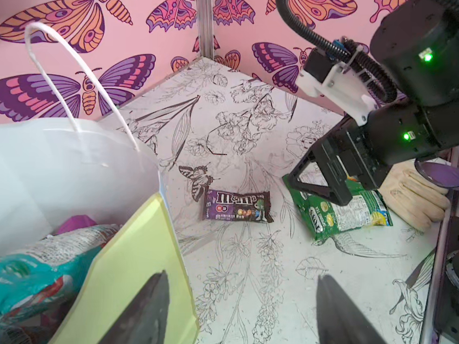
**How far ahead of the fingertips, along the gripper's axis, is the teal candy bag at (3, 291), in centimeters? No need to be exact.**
4 centimeters in the pointing direction.

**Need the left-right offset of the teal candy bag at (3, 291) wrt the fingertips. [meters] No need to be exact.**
Around 0.14 meters to the left.

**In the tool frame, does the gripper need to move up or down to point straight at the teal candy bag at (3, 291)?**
It's down.

